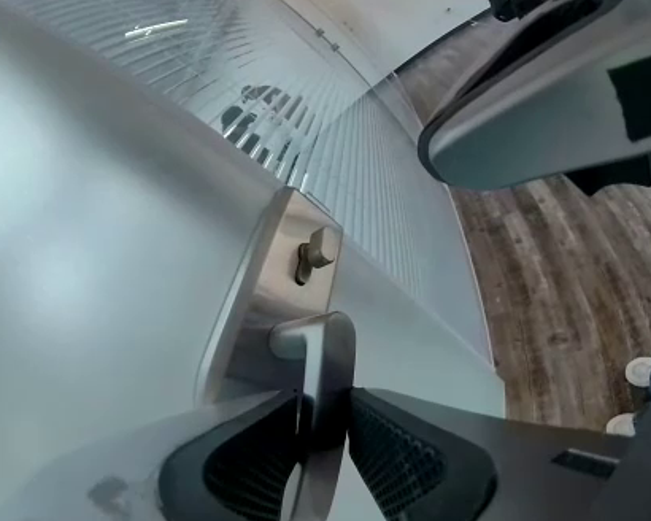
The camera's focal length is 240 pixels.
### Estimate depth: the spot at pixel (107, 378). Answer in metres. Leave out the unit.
0.113

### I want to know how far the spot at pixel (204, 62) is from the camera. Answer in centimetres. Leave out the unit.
28.3

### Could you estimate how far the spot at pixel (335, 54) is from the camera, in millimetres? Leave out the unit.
886

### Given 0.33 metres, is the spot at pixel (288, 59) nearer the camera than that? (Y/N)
N

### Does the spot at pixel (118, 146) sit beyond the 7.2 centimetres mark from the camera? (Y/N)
Y

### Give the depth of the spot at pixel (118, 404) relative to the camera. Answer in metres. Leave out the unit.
0.111

